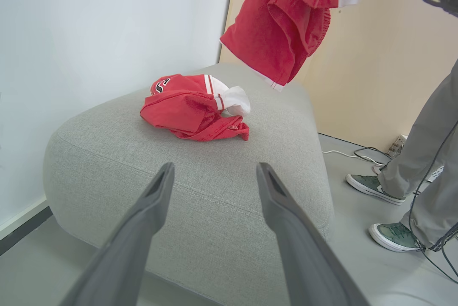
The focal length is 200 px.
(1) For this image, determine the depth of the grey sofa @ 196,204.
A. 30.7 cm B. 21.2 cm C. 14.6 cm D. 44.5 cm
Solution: A. 30.7 cm
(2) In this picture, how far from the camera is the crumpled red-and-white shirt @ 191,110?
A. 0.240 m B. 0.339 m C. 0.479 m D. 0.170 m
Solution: B. 0.339 m
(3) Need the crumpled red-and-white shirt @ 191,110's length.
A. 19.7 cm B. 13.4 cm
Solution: A. 19.7 cm
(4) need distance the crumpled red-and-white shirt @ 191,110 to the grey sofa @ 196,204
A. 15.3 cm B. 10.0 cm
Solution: A. 15.3 cm
